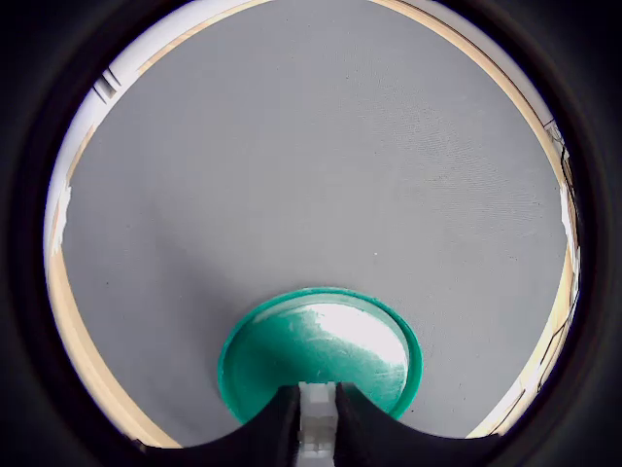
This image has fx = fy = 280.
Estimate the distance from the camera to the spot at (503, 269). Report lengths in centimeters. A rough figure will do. 11 cm
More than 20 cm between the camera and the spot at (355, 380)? no
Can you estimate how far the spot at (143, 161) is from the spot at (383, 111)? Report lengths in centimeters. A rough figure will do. 13 cm
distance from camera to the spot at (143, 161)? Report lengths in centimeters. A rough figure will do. 11 cm
